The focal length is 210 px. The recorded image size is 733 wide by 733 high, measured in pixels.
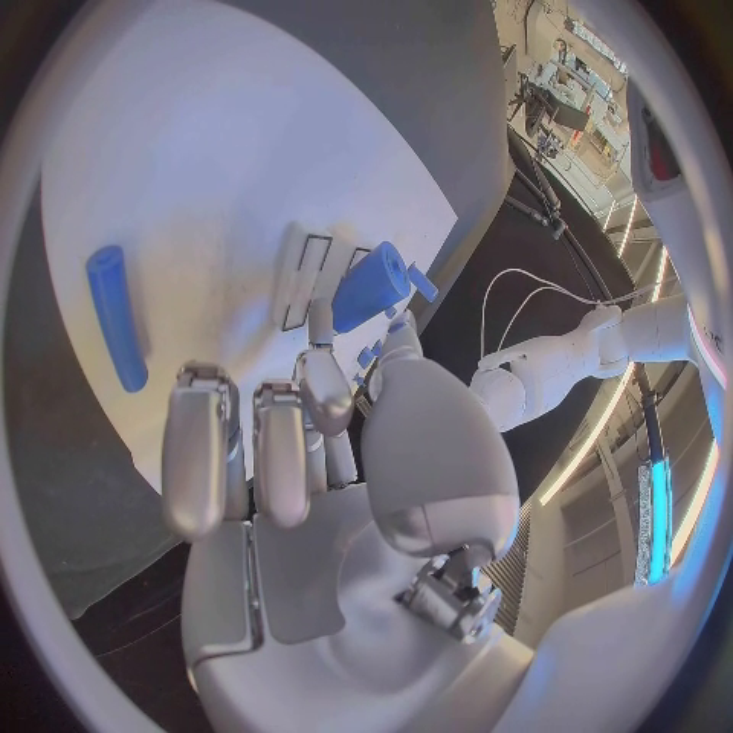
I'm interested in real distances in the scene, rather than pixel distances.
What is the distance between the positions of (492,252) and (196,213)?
0.763 meters

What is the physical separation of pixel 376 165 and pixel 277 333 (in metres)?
0.115

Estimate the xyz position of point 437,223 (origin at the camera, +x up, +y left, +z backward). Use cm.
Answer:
(14.5, -10.0, -22.8)

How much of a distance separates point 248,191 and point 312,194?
0.035 metres

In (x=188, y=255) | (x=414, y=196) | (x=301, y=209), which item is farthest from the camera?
(x=414, y=196)

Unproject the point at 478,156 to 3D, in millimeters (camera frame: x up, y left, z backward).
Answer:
(221, -158, -190)

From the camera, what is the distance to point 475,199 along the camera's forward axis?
281 mm

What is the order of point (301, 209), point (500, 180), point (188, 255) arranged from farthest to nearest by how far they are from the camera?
point (500, 180), point (301, 209), point (188, 255)

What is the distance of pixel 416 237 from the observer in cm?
20.8

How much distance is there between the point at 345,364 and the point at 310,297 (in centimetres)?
16.3

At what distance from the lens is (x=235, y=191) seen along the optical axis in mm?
63

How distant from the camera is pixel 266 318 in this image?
0.123m

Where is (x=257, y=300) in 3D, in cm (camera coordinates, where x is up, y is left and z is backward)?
(3.0, 5.9, -10.8)

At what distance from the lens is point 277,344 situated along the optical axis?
0.150 meters

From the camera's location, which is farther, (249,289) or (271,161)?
(249,289)

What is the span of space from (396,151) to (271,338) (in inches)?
5.39

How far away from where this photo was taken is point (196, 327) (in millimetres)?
85

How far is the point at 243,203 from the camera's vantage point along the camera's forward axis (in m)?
0.069

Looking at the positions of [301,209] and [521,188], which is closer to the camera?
[301,209]

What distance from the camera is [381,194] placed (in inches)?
5.02

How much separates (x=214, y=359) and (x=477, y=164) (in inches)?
13.56

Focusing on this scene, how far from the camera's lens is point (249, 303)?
10.5cm

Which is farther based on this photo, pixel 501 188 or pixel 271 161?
pixel 501 188
